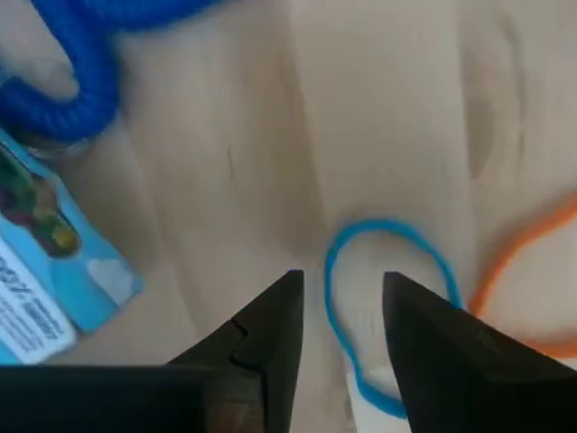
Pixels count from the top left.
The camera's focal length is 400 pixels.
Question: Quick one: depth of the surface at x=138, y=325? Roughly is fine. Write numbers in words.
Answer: Fourteen centimetres

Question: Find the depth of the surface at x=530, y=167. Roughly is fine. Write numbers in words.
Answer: Eleven centimetres

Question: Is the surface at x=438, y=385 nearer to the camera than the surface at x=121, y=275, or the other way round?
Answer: The surface at x=438, y=385

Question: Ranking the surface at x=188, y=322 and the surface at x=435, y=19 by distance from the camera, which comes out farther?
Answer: The surface at x=188, y=322

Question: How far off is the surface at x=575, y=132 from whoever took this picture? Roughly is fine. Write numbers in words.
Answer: Ten centimetres

